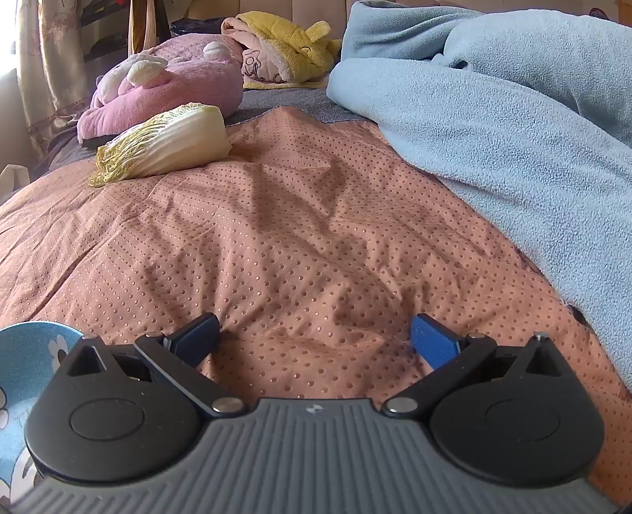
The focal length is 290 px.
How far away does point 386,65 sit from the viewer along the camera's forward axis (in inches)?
12.26

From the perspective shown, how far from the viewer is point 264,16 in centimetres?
85.2

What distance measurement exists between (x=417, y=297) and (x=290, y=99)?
27.53 inches

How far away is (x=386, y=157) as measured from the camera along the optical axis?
27.7cm

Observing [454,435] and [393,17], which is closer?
[454,435]

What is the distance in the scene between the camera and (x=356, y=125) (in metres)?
0.404

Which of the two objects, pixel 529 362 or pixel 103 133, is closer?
pixel 529 362

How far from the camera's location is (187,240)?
0.179m

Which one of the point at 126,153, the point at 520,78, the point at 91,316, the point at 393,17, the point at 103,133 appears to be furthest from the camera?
the point at 393,17

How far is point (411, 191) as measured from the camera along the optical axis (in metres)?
0.239

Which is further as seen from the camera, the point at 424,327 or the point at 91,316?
the point at 91,316

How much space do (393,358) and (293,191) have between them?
0.156 m

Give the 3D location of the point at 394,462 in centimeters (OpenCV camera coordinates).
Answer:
(1.4, 3.7, 4.0)

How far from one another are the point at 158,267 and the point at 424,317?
0.149m

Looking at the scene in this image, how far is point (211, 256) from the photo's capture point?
16.8 cm

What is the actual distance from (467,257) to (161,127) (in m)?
0.320

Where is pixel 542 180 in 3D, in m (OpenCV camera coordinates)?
(0.145, -0.043, 0.144)

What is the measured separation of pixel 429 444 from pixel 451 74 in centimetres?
29.7

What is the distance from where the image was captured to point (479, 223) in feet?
0.644

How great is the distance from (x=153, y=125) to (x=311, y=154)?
0.616 feet

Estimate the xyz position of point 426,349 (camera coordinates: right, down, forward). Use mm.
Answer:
(42, 38, 101)

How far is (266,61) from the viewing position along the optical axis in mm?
890

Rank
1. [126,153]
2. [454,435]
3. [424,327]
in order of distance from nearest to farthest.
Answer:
[454,435], [424,327], [126,153]
